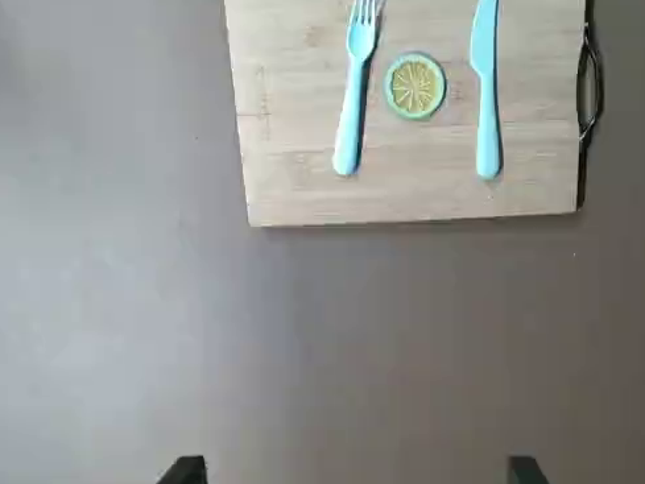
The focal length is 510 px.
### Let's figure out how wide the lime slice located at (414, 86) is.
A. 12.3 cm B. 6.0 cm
B

